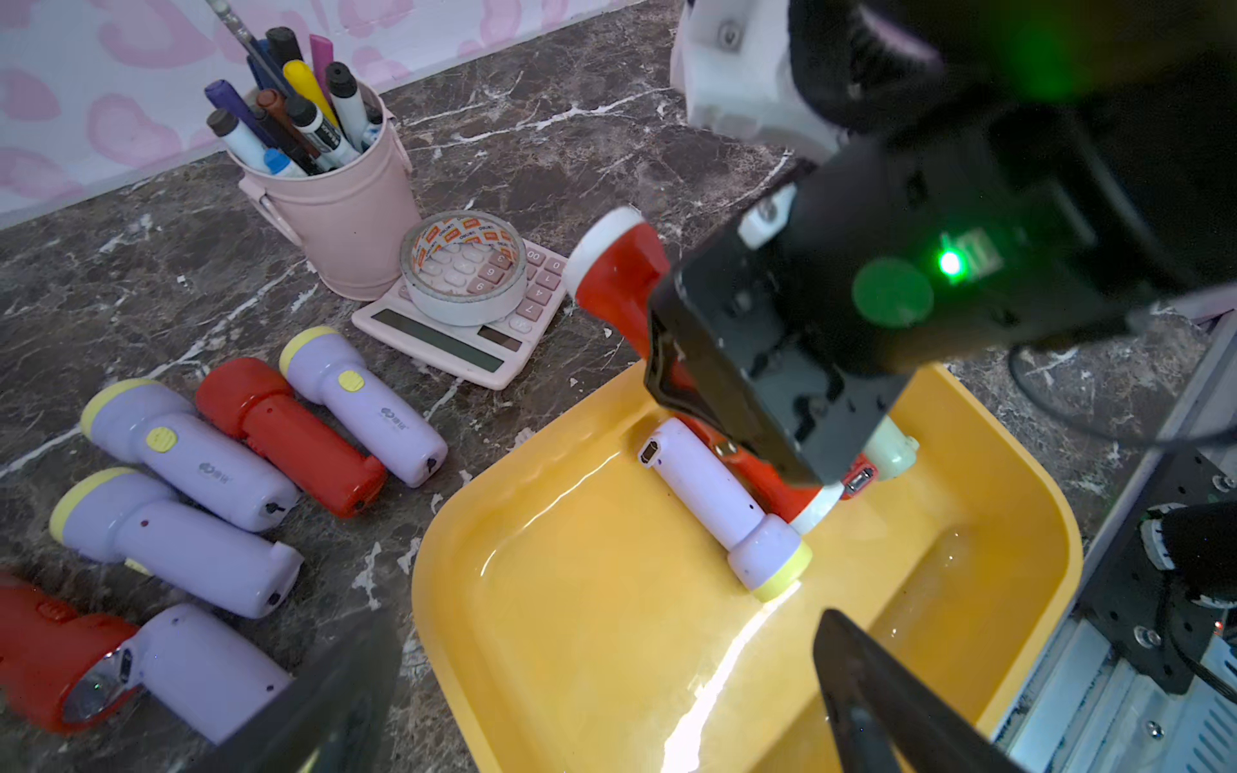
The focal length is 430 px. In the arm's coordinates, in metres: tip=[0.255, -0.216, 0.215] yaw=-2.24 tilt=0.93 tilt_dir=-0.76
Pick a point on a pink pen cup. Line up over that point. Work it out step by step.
Pink pen cup: pixel (345, 213)
Going straight down, the gripper lands at: (571, 616)
Gap right in the image ≈ -0.155 m
Gap up in the image ≈ 0.219 m
Image right, in the arm's axes = (cos(yaw), sin(yaw)) = (cos(-2.24), sin(-2.24)) = (-0.620, -0.784)
Image up, in the arm's axes = (-sin(yaw), cos(yaw)) = (0.784, -0.620)
Move = gap right × image right + gap up × image up = -0.155 × (-0.620, -0.784) + 0.219 × (0.784, -0.620) = (0.268, -0.014) m
New position = tip + move = (0.255, -0.216) + (0.268, -0.014) = (0.523, -0.230) m
Distance to move = √(0.268² + (-0.014)²) = 0.268 m
Lined up before the move (within 0.02 m)? 0.268 ≥ 0.02, so no
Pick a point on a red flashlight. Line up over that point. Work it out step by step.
Red flashlight: pixel (247, 400)
Going straight down, the gripper lands at: (571, 616)
Gap right in the image ≈ -0.209 m
Gap up in the image ≈ 0.115 m
Image right, in the arm's axes = (cos(yaw), sin(yaw)) = (cos(-2.24), sin(-2.24)) = (-0.620, -0.784)
Image up, in the arm's axes = (-sin(yaw), cos(yaw)) = (0.784, -0.620)
Move = gap right × image right + gap up × image up = -0.209 × (-0.620, -0.784) + 0.115 × (0.784, -0.620) = (0.220, 0.093) m
New position = tip + move = (0.255, -0.216) + (0.220, 0.093) = (0.475, -0.123) m
Distance to move = √(0.220² + 0.093²) = 0.239 m
Lined up before the move (within 0.02 m)? 0.239 ≥ 0.02, so no
